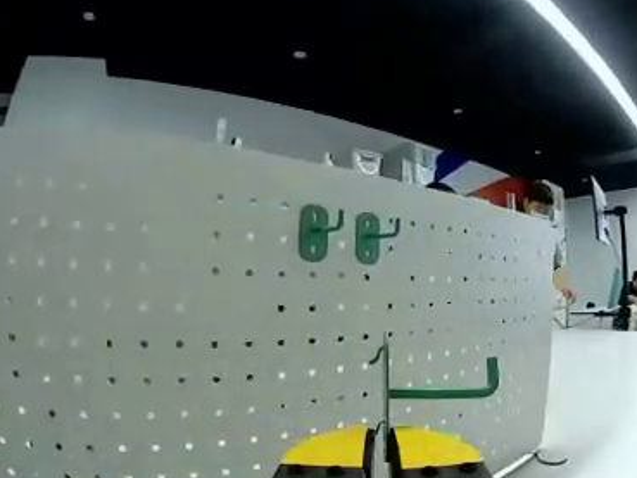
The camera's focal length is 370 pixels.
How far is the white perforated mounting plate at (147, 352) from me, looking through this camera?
0.222m
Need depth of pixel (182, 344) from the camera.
0.235m
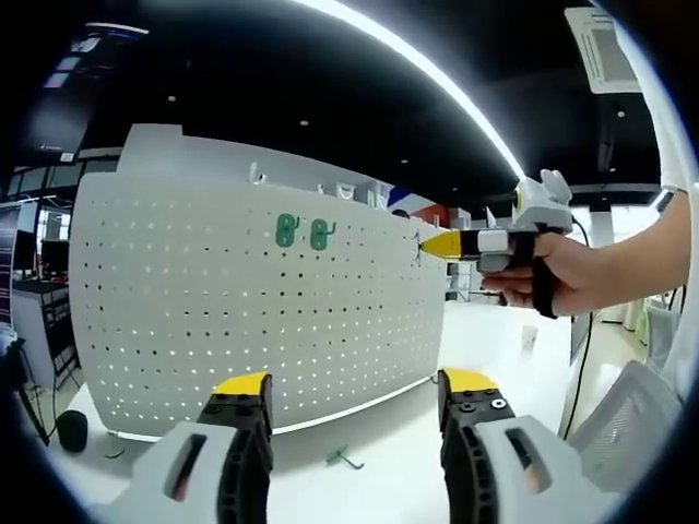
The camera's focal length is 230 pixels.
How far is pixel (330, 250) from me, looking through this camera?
0.339m
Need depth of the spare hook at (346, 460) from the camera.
0.236m
